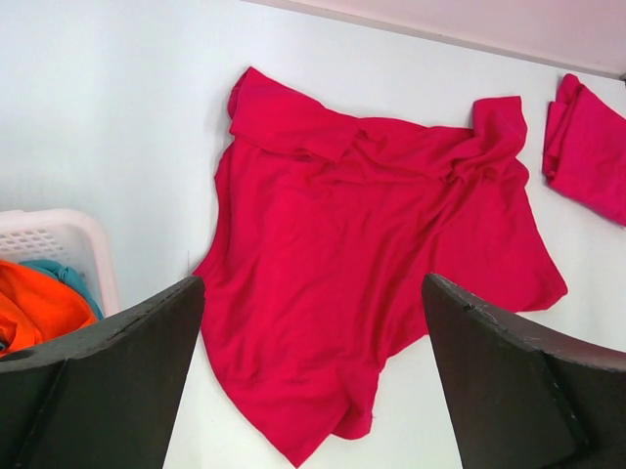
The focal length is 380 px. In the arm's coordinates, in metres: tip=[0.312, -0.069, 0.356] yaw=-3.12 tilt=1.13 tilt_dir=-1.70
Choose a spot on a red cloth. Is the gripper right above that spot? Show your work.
Red cloth: pixel (342, 207)
Going straight down, the gripper lands at: (235, 312)
Gap right in the image ≈ 0.143 m
Gap up in the image ≈ 0.144 m
Image right, in the arm's axes = (cos(yaw), sin(yaw)) = (cos(-3.12), sin(-3.12)) = (-1.000, -0.022)
Image up, in the arm's axes = (-sin(yaw), cos(yaw)) = (0.022, -1.000)
Move = gap right × image right + gap up × image up = 0.143 × (-1.000, -0.022) + 0.144 × (0.022, -1.000) = (-0.140, -0.147) m
New position = tip + move = (0.312, -0.069) + (-0.140, -0.147) = (0.172, -0.216) m
Distance to move = √((-0.140)² + (-0.147)²) = 0.203 m
Lined up (within 0.02 m)? 0.203 ≥ 0.02, so no
